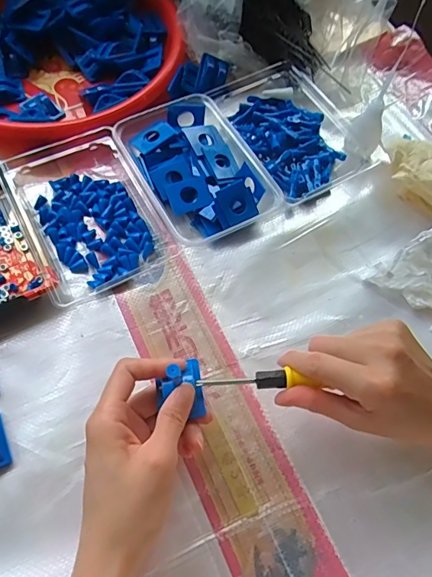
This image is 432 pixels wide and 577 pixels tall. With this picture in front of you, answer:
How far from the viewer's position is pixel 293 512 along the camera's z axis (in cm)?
32.8

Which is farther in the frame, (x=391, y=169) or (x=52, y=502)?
(x=391, y=169)

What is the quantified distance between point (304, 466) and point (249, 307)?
0.465 ft

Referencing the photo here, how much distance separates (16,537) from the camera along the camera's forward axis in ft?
1.033

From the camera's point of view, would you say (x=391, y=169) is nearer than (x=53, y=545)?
No

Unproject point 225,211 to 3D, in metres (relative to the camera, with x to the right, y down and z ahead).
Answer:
(0.009, -0.075, 0.418)

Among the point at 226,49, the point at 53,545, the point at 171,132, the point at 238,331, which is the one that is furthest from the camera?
the point at 226,49

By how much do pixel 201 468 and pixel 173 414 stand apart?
0.226ft

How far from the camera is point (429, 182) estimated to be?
42.4 centimetres

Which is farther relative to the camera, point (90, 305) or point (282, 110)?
point (282, 110)

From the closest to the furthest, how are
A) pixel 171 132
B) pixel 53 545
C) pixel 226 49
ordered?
pixel 53 545 < pixel 171 132 < pixel 226 49

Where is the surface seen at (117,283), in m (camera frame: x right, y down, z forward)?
(-0.092, -0.005, 0.407)

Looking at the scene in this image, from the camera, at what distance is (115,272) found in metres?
0.405

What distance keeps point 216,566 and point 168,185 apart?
32.4cm

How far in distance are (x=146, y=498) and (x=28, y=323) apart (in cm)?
20.0

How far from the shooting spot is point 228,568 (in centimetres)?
31.2

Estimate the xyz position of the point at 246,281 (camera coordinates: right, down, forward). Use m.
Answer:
(0.029, -0.007, 0.412)

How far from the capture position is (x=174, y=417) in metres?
0.298

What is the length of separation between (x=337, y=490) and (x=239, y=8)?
1.638 ft

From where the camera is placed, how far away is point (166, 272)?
1.359 ft

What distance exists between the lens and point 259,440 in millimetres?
350

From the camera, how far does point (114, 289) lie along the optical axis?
40.6 centimetres

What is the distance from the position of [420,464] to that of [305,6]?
1.725 ft
